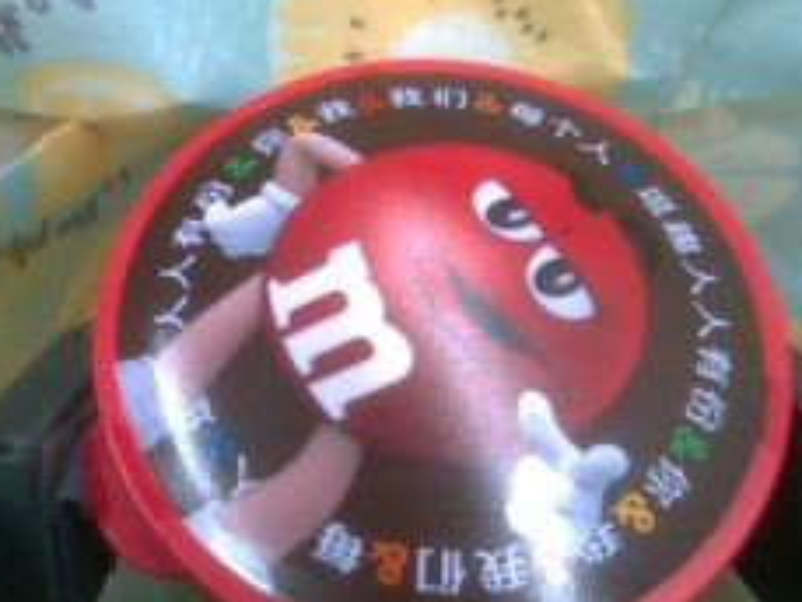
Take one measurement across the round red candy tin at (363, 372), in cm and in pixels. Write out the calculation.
Real size ≈ 5.9 cm
Opposite edges: (98, 359), (787, 394)
Size in the image = sqrt((787 - 98)^2 + (394 - 359)^2) = 690 px
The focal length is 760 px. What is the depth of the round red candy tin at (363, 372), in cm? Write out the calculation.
Depth = focal length * real size / size in the image = 760 * 5.9 / 690 = 6.5 cm
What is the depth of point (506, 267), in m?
0.067
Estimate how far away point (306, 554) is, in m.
0.058
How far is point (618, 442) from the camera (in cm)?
6.1
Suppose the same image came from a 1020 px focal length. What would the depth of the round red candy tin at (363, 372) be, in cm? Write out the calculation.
Depth = focal length * real size / size in the image = 1020 * 5.9 / 690 = 8.7 cm
